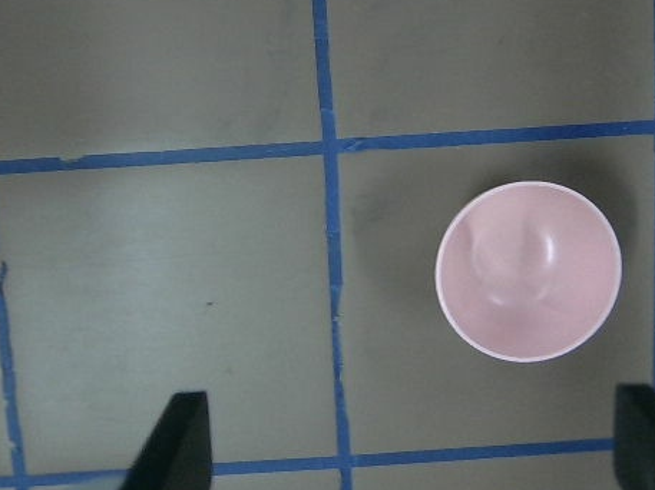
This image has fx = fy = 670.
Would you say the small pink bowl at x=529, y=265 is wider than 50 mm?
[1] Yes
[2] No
1
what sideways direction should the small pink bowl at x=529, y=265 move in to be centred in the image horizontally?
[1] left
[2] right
1
